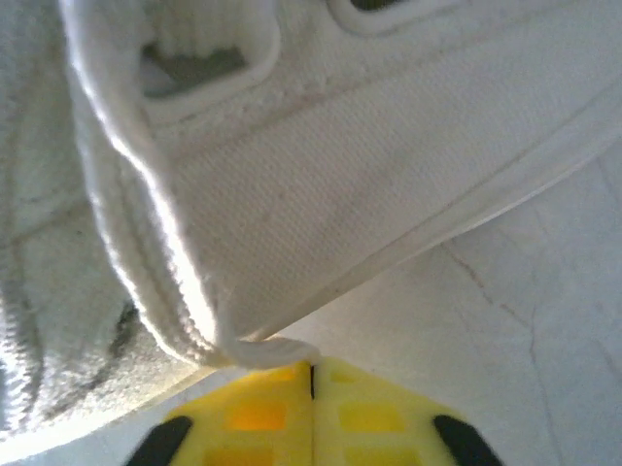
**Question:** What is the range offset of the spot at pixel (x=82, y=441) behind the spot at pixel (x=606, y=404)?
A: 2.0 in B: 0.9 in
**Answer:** A

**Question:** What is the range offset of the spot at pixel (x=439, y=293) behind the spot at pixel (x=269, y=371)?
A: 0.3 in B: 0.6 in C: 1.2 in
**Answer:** C

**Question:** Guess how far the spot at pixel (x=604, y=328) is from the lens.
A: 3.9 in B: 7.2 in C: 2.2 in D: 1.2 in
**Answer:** A

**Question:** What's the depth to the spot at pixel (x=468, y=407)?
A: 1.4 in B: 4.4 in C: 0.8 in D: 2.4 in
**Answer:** B

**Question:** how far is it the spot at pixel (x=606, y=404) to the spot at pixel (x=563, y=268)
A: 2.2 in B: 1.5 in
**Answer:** B

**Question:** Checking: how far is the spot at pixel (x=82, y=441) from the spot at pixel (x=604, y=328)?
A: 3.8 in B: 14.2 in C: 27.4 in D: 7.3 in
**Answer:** D

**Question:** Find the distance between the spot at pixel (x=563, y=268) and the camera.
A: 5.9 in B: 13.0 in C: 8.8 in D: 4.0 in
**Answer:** D

